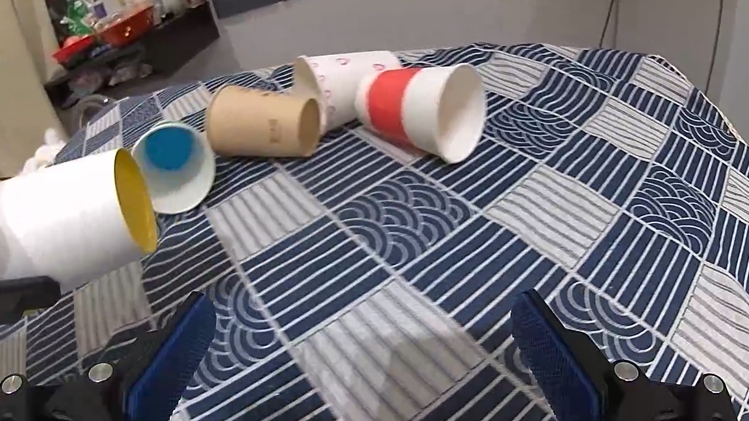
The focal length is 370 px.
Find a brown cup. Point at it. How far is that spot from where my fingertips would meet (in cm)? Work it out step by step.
Where the fingertips would meet: pixel (360, 293), depth ≈ 12.9 cm
Brown cup: pixel (248, 121), depth ≈ 29.1 cm
Forward = object depth - fingertip depth = 29.1 - 12.9 = 16.2 cm
Right of the fingertips ≈ -9.1 cm
Down from the fingertips ≈ -9.4 cm
Total distance = √(forward² + right² + down²) = √(16.2² + (-9.1)² + (-9.4)²) = 20.8 cm
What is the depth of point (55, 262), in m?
0.120
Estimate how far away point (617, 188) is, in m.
0.223
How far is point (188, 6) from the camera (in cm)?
97.0
